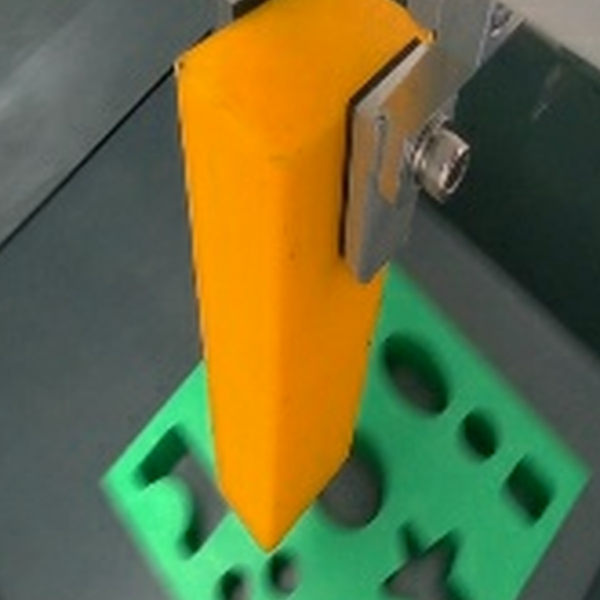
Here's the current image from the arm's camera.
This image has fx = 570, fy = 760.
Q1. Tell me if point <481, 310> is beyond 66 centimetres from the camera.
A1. no

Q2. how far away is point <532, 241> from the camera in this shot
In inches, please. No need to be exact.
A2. about 17 inches

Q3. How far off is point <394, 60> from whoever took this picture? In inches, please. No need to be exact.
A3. about 5 inches

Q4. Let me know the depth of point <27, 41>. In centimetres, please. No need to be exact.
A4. about 50 centimetres

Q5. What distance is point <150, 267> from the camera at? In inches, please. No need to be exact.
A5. about 20 inches

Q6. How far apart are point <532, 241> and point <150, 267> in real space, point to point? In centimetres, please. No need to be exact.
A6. about 32 centimetres

